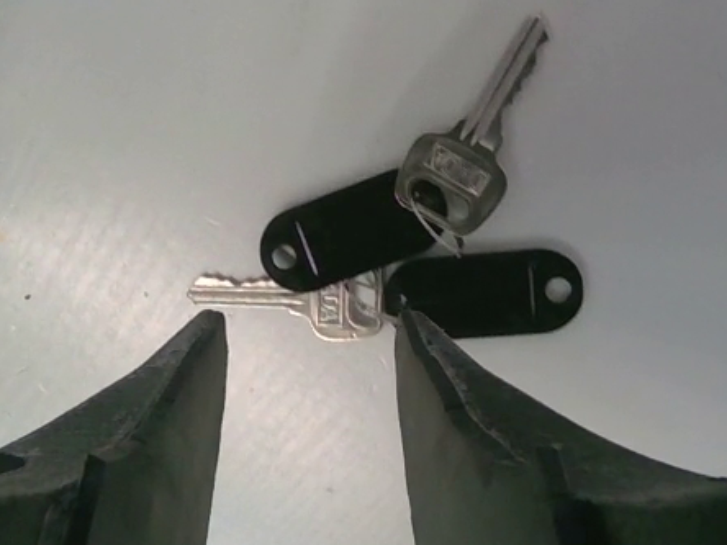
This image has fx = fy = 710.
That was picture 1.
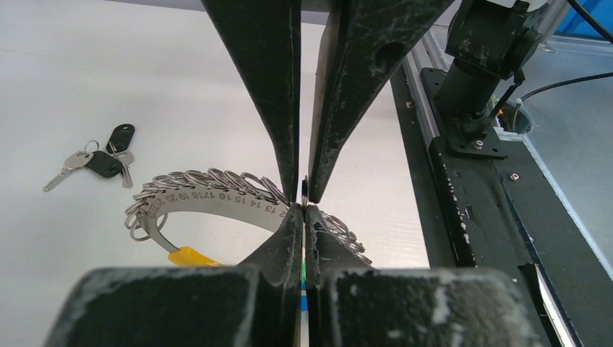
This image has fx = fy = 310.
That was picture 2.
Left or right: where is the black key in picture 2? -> left
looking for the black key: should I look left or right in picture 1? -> right
